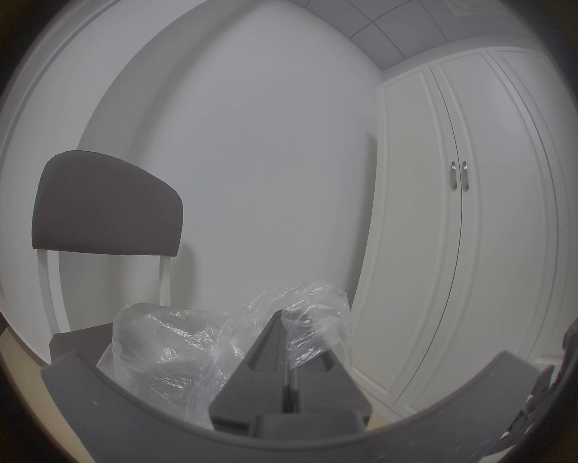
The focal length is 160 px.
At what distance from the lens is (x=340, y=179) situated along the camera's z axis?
86.5 cm

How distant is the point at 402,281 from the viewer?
20.32 inches

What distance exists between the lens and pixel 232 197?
597mm

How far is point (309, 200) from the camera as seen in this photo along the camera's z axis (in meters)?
0.767

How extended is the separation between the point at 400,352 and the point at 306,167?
934 mm

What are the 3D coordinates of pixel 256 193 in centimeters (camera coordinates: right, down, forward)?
(-13.6, -16.1, 64.2)

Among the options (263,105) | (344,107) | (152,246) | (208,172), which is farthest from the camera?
(344,107)

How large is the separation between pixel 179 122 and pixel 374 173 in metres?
1.231

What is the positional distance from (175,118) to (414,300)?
1176mm

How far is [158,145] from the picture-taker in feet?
1.432

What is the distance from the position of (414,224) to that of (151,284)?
3.442 feet

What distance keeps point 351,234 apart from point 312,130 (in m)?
0.653

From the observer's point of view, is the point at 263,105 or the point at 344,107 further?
the point at 344,107

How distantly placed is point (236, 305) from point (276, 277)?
0.219 meters

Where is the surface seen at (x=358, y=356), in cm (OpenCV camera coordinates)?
(33.6, 59.6, 57.9)

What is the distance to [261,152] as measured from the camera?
63.9cm

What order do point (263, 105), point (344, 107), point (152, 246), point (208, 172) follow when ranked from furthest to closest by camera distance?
point (344, 107), point (263, 105), point (208, 172), point (152, 246)

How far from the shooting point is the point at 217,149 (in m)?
0.550

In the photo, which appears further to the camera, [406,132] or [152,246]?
[406,132]

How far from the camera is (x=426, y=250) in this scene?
45.7 cm

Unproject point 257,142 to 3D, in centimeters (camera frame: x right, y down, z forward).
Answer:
(-13.7, -39.8, 62.6)

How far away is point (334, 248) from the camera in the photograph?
2.861 ft

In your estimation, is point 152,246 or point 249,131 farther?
point 249,131
